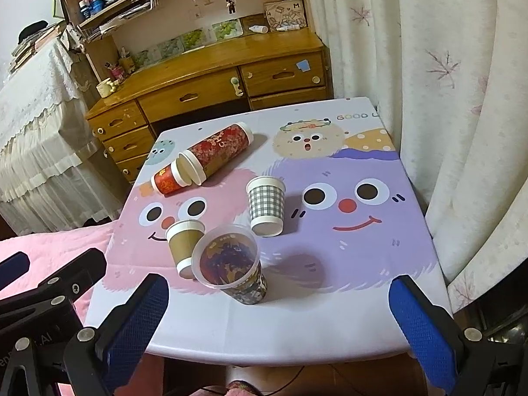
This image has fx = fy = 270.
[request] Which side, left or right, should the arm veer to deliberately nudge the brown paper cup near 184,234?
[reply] left
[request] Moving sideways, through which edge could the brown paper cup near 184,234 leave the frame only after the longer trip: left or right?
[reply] right
